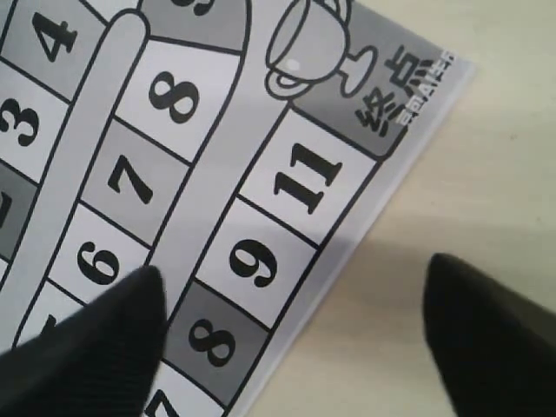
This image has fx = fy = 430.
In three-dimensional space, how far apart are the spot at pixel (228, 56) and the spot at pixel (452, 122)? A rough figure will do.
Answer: approximately 0.10 meters
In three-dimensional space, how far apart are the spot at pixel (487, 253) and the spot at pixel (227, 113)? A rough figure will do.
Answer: approximately 0.12 meters
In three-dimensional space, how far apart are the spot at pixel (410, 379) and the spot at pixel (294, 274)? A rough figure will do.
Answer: approximately 0.07 meters
